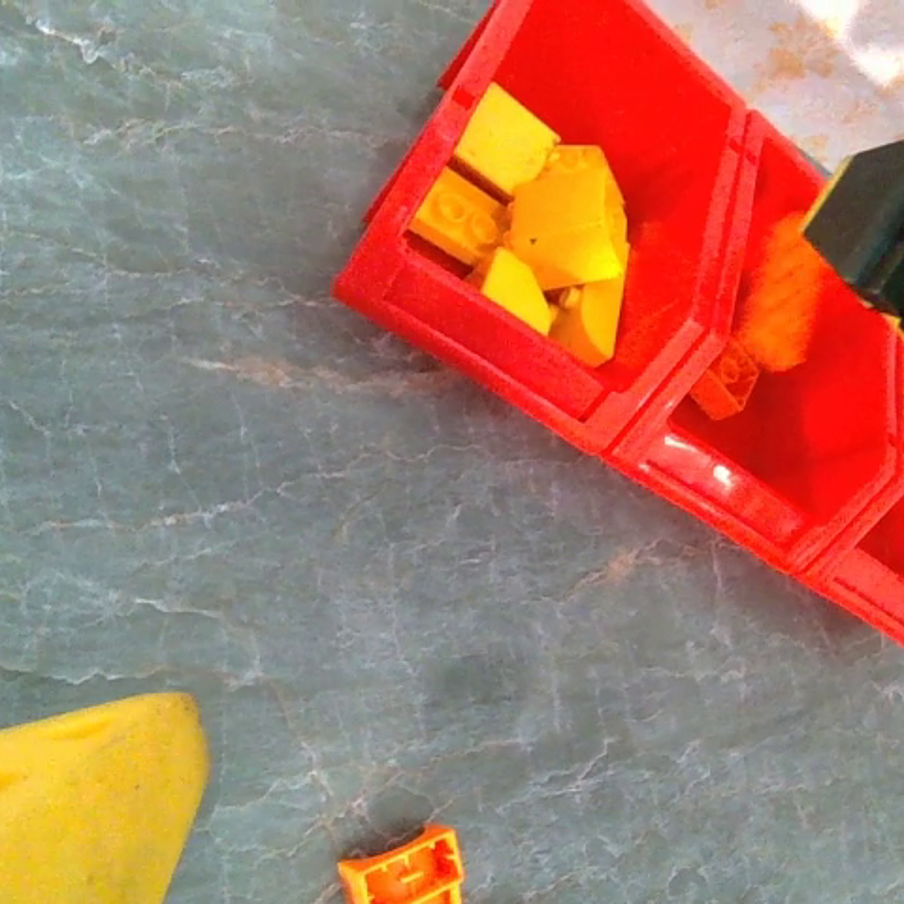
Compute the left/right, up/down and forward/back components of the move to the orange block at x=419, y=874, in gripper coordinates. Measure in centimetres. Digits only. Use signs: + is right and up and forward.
[-4.3, -13.9, 7.5]
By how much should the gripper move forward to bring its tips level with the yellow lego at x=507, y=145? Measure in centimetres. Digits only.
25.6
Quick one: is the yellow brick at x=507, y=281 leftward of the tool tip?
Yep.
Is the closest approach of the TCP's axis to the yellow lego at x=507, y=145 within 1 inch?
Nope.
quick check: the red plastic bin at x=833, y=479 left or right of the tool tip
right
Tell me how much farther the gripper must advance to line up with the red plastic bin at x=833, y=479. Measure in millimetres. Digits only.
238
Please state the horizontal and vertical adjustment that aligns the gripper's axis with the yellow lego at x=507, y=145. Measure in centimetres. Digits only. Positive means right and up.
[-2.4, 5.4]
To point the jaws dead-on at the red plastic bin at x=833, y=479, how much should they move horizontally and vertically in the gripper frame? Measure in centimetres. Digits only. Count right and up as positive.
[12.5, -8.9]
